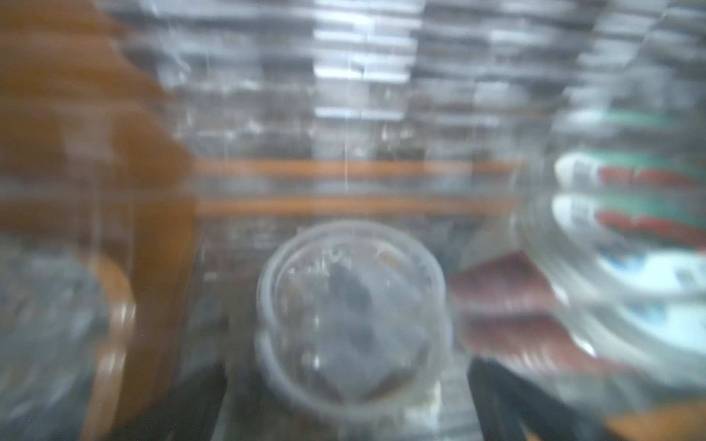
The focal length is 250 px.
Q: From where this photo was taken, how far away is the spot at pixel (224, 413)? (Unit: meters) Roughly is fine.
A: The camera is 0.13 m from the spot at pixel (224, 413).
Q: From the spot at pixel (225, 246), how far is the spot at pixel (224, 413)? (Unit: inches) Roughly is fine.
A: Just about 4 in.
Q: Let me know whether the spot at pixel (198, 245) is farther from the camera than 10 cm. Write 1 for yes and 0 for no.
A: 1
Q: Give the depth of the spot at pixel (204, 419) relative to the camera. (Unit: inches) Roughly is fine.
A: Somewhere near 3 in.
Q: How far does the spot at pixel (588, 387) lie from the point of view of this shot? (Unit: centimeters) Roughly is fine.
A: Maybe 16 cm.
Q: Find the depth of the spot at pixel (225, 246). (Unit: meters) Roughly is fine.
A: Somewhere near 0.17 m.
